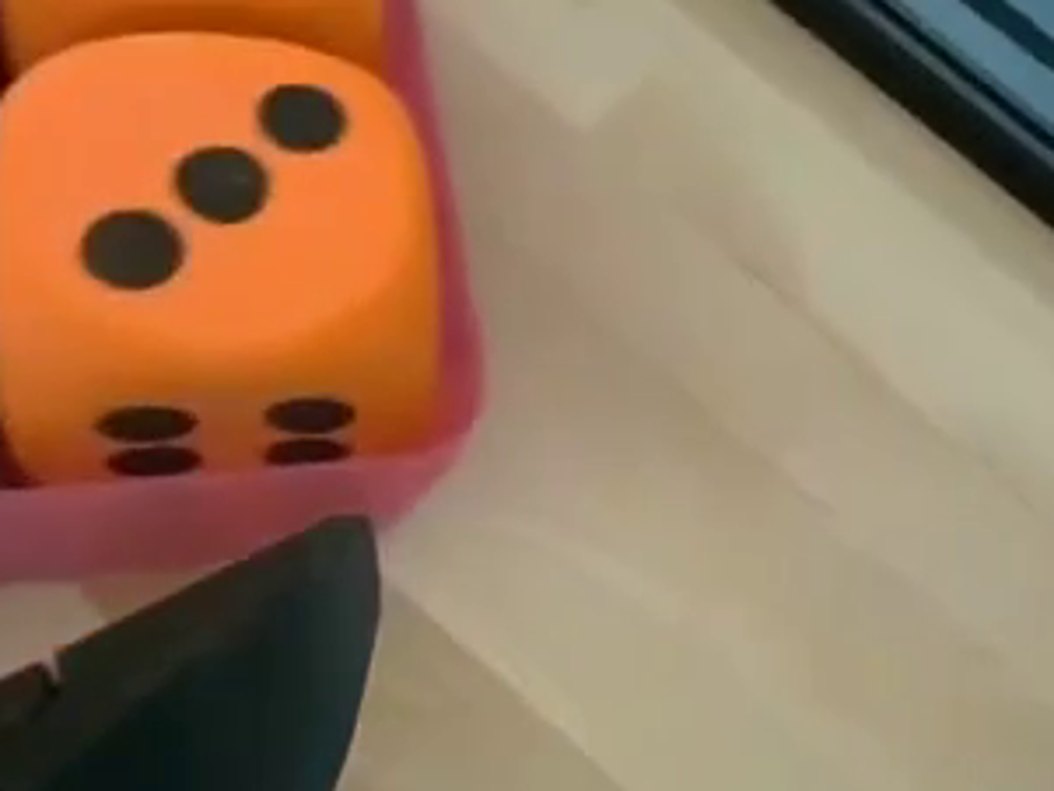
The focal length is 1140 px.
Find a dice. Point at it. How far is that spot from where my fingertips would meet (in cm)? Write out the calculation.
Where the fingertips would meet: at (803, 574), depth: about 10.9 cm
Dice: at (201, 208), depth: about 20.7 cm
Forward = object depth - fingertip depth = 20.7 - 10.9 = 9.8 cm
Right of the fingertips: about -10.1 cm
Down from the fingertips: about -5.0 cm
Distance = sqrt(forward^2 + right^2 + down^2) = sqrt(9.8^2 + (-10.1)^2 + (-5.0)^2) = 14.9 cm
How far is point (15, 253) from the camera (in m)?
0.195
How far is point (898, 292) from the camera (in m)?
0.362
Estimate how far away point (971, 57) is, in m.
0.399
